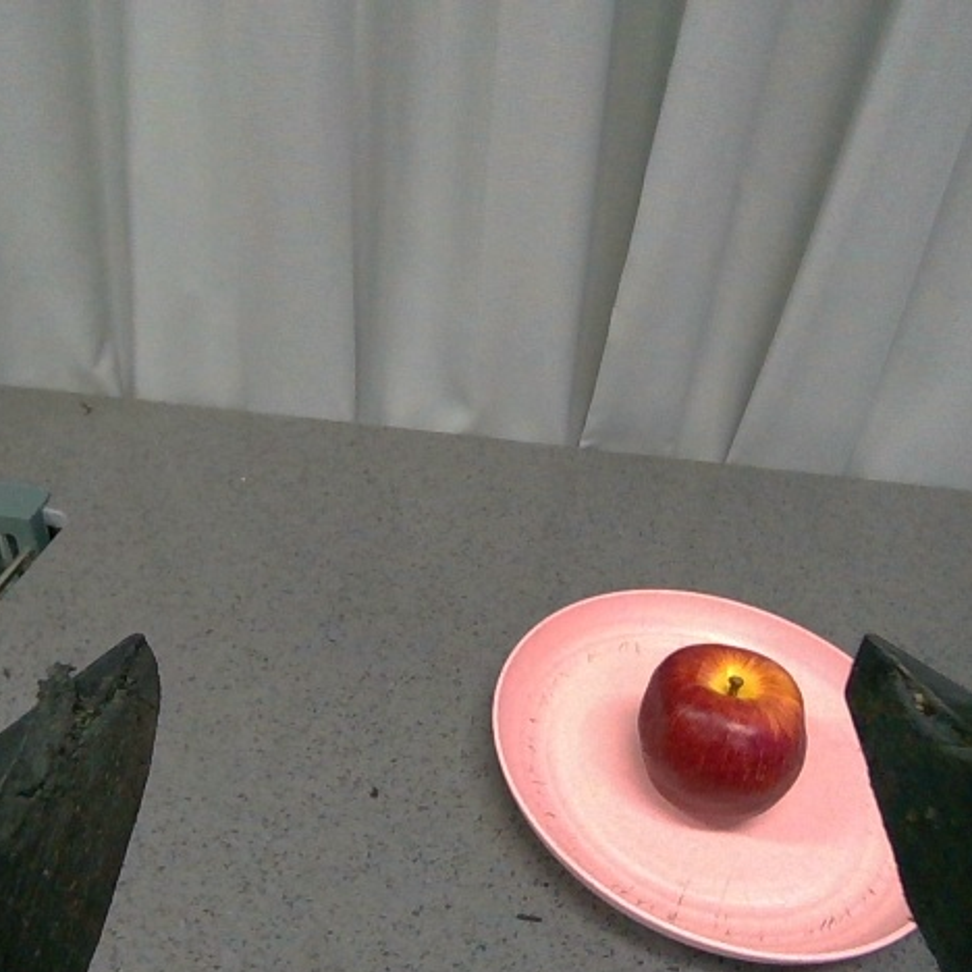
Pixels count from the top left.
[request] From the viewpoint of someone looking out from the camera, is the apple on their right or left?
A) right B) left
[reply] A
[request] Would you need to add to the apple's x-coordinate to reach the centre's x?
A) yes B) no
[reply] B
